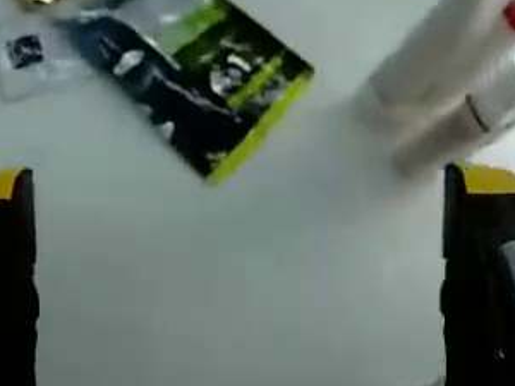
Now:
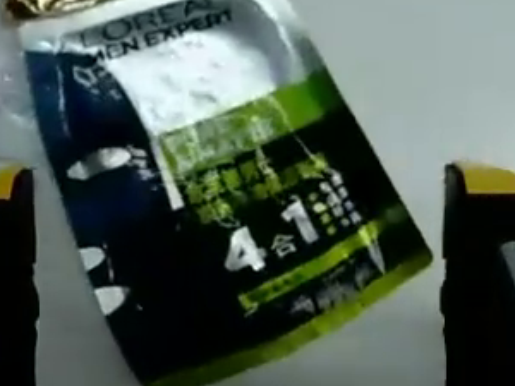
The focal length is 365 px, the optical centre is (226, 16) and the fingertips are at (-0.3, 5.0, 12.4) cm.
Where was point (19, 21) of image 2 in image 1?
[40, 8]
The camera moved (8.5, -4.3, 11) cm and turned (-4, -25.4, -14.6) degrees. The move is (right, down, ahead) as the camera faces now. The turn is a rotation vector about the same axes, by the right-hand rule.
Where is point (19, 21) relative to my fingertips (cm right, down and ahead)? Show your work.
Match in image 1: (40, 8)
Lens distortion: noticeable, but triangulation still works here
Without the rotation = (40, 8) rotated by (4, 25.4, 14.6) degrees = (224, -38)
Disparity in x = 224 - 19 = 205 px
Pixels from centre = 224 - 226 = -2 px
Depth = (focal length * move right - pixels from centre * move ahead) / disparity = (365 * 8.5 - (-2) * 11) / 205 = (3102.5 - (-22)) / 205 = 3124.5 / 205 = 15.2 cm
Right of the camera ≈ -9.7 cm
Down from the camera ≈ 0.3 cm
Offset = (right, down, depth) - fingertips = (-9.7, 0.3, 15.2) - (-0.3, 5.0, 12.4) = (-9.4, -4.7, 2.8) cm
Would the fingertips close on that exact spot? no
